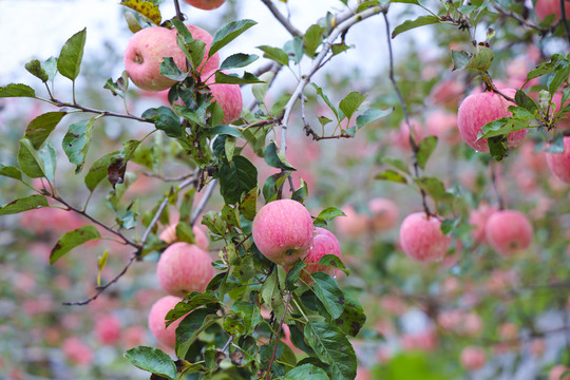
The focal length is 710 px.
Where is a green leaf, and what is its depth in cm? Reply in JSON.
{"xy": [78, 141], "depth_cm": 85.1}
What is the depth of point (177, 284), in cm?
100.7
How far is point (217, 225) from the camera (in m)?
0.810
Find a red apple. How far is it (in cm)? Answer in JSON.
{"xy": [485, 115], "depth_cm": 88.2}
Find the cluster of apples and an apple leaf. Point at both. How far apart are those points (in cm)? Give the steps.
Cluster of apples: pixel (178, 279), depth ≈ 100.2 cm
Apple leaf: pixel (72, 55), depth ≈ 86.6 cm
Gap across the image ≈ 30.9 cm
Depth gap = 100.2 − 86.6 = 13.6 cm
Distance = √(gap across the image² + depth gap²) = √(30.9² + 13.6²) = 33.8 cm
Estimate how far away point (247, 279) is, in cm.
82.5
